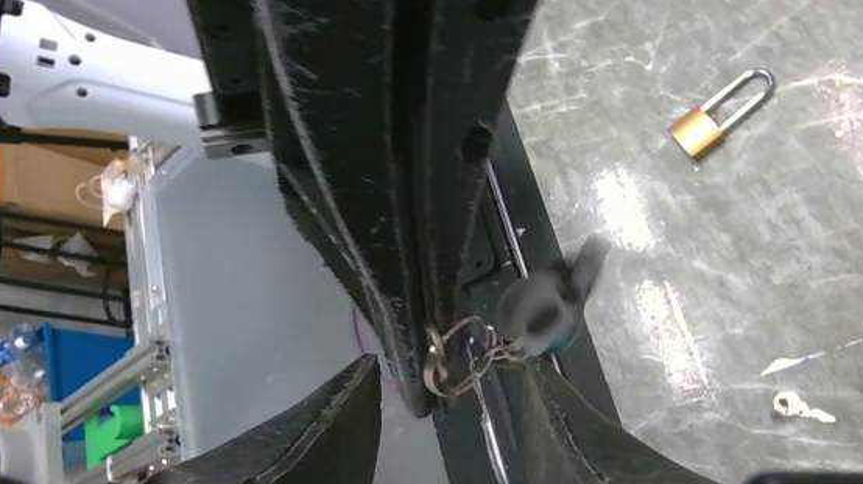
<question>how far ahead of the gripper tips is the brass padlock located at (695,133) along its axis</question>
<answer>28.2 centimeters</answer>
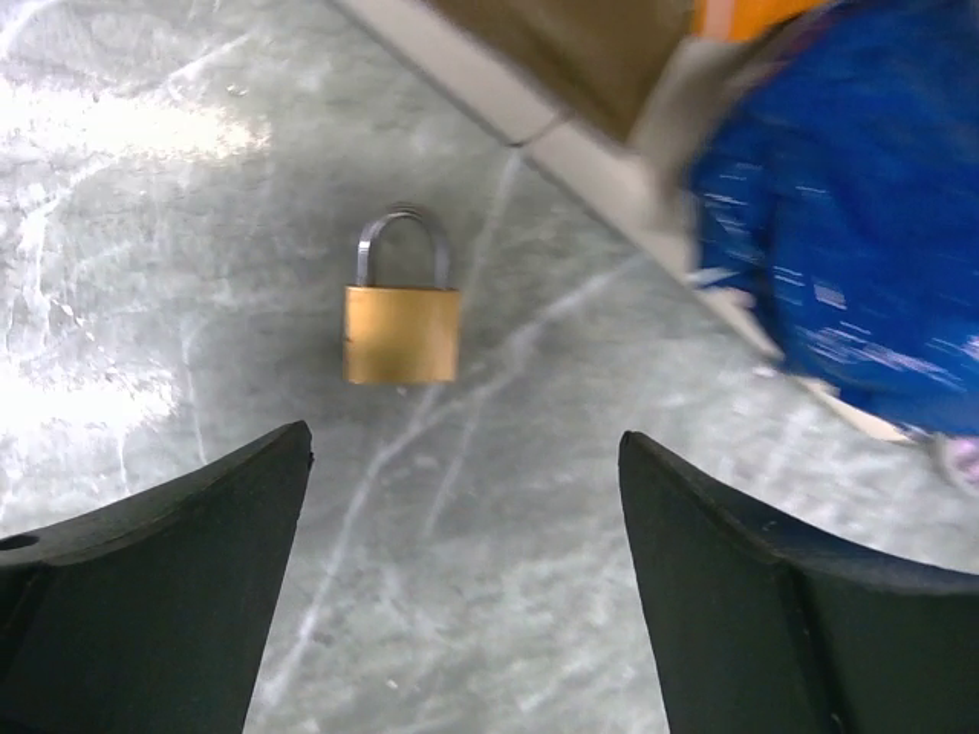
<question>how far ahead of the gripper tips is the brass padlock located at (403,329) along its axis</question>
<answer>5.0 centimeters</answer>
